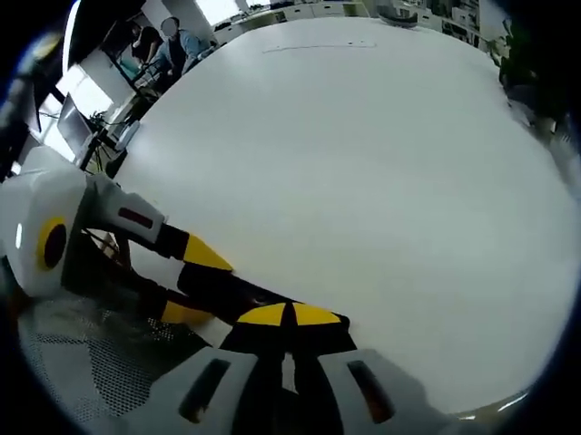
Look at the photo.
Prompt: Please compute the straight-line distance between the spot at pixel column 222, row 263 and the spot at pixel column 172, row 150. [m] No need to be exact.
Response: about 0.26 m

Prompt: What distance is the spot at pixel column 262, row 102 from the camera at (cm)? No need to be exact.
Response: about 25 cm

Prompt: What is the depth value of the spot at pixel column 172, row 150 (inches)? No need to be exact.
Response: about 11 in

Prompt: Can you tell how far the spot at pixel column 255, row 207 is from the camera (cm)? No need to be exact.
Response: about 18 cm

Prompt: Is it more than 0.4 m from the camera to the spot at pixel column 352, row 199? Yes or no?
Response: no

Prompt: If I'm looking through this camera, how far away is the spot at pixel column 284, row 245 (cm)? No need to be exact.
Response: about 16 cm

